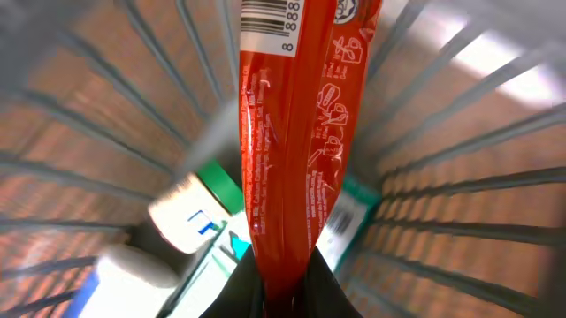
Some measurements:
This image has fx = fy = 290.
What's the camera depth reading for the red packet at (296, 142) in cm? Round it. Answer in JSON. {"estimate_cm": 7}
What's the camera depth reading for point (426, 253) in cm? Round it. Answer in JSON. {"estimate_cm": 22}
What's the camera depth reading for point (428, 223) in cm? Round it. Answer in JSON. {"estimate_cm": 24}
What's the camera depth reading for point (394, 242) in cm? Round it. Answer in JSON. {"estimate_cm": 27}
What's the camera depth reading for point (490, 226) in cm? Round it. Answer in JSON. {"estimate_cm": 18}
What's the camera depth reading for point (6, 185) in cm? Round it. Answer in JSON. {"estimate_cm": 16}
